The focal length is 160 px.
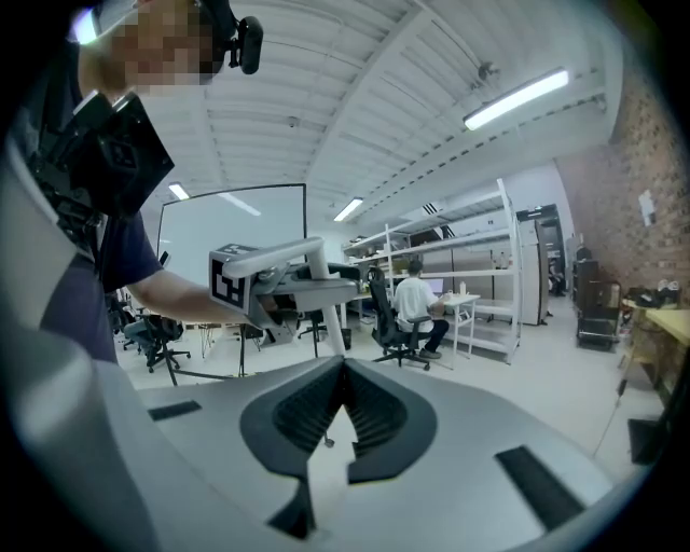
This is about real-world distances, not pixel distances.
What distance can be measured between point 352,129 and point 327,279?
237.4cm

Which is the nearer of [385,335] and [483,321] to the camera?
[385,335]

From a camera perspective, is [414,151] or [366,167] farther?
[366,167]

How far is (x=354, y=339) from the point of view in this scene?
102.30 inches

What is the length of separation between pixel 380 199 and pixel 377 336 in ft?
10.718

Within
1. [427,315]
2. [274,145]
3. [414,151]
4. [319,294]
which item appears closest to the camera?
[319,294]

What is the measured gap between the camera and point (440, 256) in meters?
3.595

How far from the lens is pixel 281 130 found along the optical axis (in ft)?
5.184

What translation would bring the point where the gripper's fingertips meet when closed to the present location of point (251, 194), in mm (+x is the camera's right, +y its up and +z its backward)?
(-617, 591, -857)

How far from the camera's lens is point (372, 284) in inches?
65.33

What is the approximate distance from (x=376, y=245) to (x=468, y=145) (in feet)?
8.872

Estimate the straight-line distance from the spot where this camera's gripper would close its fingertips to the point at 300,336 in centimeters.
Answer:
294.7

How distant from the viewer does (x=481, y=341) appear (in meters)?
1.522

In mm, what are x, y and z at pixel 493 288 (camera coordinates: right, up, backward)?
(2930, -294, -2511)

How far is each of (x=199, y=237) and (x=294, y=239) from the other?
0.687 m

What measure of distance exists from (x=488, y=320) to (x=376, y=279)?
2686mm

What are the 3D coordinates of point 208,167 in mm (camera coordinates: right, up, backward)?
(-2166, 1705, -1892)

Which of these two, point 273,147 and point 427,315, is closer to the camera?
point 427,315

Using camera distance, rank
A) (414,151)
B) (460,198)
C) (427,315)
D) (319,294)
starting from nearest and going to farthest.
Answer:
(319,294) → (427,315) → (414,151) → (460,198)

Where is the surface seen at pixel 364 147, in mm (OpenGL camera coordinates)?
(316, 1843, -2016)

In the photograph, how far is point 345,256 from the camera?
4412 millimetres

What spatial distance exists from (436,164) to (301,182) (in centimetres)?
241.0

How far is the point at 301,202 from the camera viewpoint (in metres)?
1.017

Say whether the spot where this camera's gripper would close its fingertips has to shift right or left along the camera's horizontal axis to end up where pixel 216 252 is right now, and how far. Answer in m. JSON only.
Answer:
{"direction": "left", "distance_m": 0.138}

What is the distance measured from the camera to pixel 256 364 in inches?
70.17

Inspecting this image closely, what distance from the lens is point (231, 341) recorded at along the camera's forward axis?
2.491 m

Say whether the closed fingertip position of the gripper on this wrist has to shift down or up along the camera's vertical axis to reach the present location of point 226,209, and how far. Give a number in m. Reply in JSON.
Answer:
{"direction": "up", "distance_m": 0.489}
